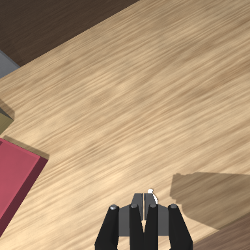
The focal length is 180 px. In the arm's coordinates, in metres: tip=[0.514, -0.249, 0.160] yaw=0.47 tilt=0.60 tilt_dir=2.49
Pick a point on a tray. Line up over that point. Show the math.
Tray: at (3, 183)
Going straight down, the gripper lands at: (159, 209)
Offset right in the image ≈ -0.267 m
Offset up in the image ≈ 0.050 m
Image right, in the arm's axes = (cos(yaw), sin(yaw)) = (cos(0.47), sin(0.47)) = (0.892, 0.453)
Image up, in the arm's axes = (-sin(yaw), cos(yaw)) = (-0.453, 0.892)
Move = offset right * image right + offset up * image up = -0.267 * (0.892, 0.453) + 0.050 * (-0.453, 0.892) = (-0.261, -0.076) m
Goal = tip + move = (0.514, -0.249) + (-0.261, -0.076) = (0.253, -0.325) m
Length of the move = sqrt((-0.261)^2 + (-0.076)^2) = 0.272 m
Lined up already (within 0.02 m)? 0.272 >= 0.02, so no
